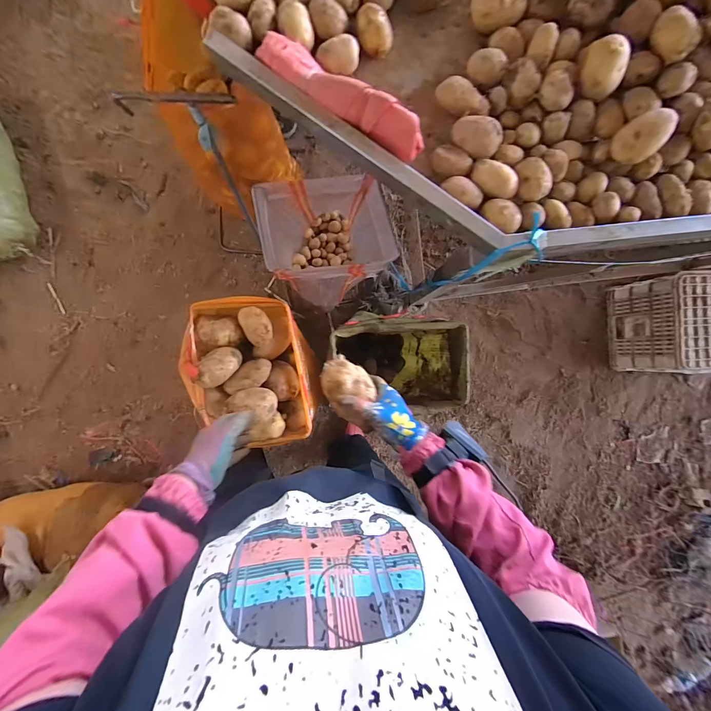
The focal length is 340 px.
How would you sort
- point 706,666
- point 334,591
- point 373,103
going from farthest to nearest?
point 706,666
point 373,103
point 334,591

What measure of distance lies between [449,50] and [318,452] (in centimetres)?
125.5

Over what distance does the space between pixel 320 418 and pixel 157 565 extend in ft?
3.399

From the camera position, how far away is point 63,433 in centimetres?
129.8

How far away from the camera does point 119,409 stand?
50.73 inches

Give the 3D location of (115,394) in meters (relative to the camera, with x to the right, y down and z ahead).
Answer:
(-0.923, 0.151, 1.311)

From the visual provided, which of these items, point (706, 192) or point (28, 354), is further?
point (28, 354)

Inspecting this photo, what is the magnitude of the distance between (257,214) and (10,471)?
1.414 m

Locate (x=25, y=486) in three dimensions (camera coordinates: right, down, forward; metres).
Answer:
(-1.249, 0.494, 1.288)

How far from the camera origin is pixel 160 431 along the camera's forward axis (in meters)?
1.323

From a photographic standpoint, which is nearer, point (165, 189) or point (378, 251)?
point (378, 251)

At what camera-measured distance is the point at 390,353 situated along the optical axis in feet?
4.299

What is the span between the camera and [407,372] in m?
1.224

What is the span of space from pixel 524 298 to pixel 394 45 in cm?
115.2

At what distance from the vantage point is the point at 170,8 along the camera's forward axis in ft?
2.702

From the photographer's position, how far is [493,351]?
1499mm

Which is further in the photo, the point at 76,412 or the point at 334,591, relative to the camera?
the point at 76,412

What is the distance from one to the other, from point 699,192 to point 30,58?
2084 mm

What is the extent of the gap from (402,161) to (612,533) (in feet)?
6.186

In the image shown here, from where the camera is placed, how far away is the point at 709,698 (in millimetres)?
1585

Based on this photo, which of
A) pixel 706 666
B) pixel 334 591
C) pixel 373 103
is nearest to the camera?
pixel 334 591

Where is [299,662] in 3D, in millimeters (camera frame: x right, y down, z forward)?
(-33, 180, 200)

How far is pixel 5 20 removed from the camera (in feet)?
4.070
